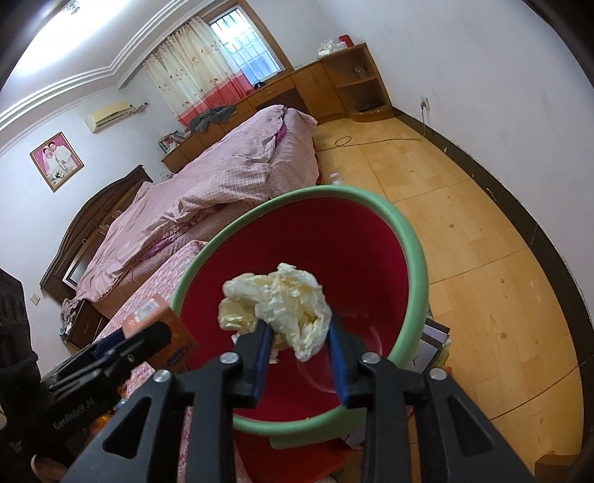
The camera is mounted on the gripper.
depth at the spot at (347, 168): 1455 mm
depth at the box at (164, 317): 143 mm
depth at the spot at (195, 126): 2630 mm
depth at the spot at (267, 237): 286 mm
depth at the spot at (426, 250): 780 mm
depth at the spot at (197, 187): 712 mm
